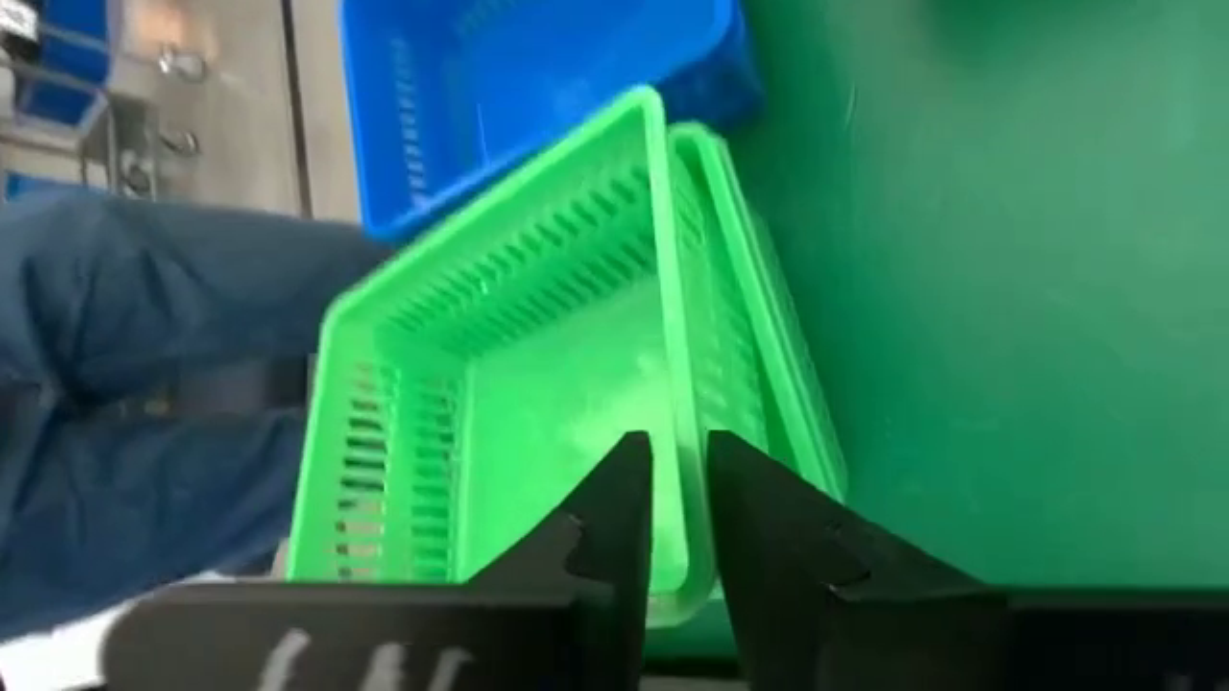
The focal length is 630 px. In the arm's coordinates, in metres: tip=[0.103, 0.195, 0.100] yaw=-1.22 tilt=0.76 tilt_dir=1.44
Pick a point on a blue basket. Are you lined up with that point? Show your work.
Blue basket: at (481, 75)
Going straight down, the gripper lands at: (796, 424)
Offset right in the image: about -0.182 m
Offset up in the image: about 0.143 m
Image right, in the arm's axes = (cos(yaw), sin(yaw)) = (cos(-1.22), sin(-1.22)) = (0.344, -0.939)
Image up, in the arm's axes = (-sin(yaw), cos(yaw)) = (0.939, 0.344)
Move = offset right * image right + offset up * image up = -0.182 * (0.344, -0.939) + 0.143 * (0.939, 0.344) = (0.072, 0.220) m
New position = tip + move = (0.103, 0.195) + (0.072, 0.220) = (0.175, 0.415) m
Distance to move = sqrt(0.072^2 + 0.220^2) = 0.231 m
Lined up (within 0.02 m)? 0.231 >= 0.02, so no
